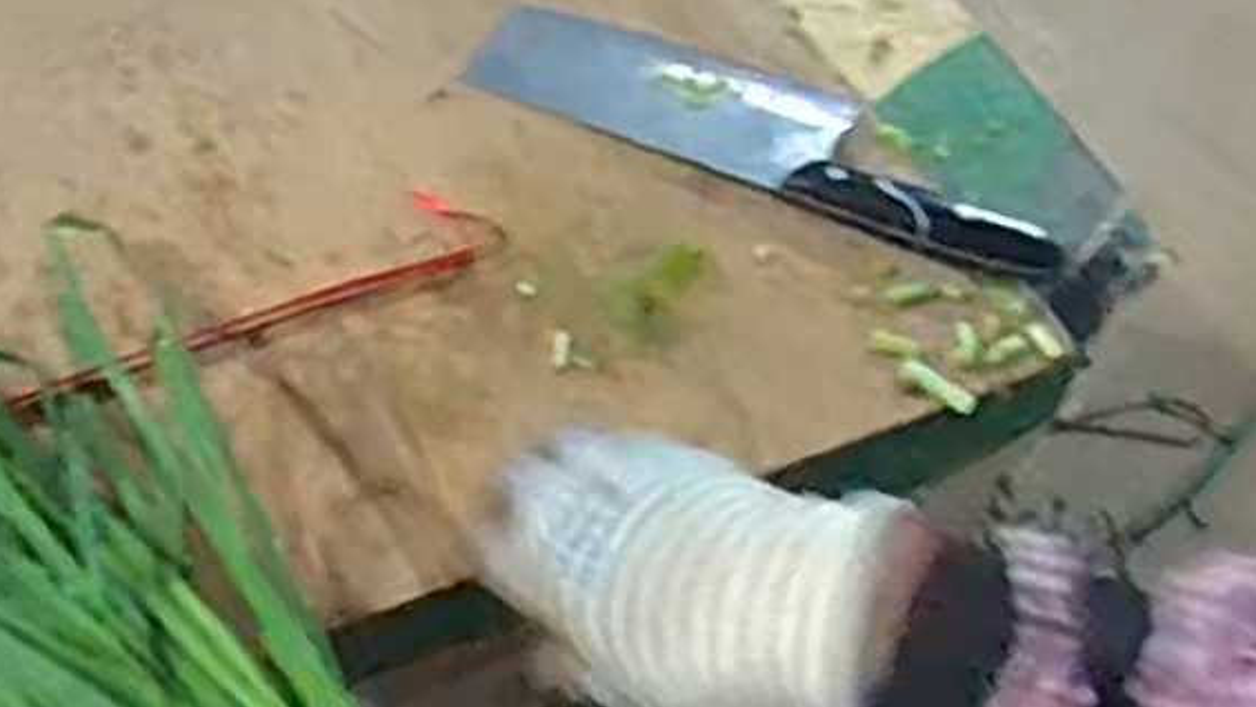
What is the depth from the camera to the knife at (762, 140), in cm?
66.0
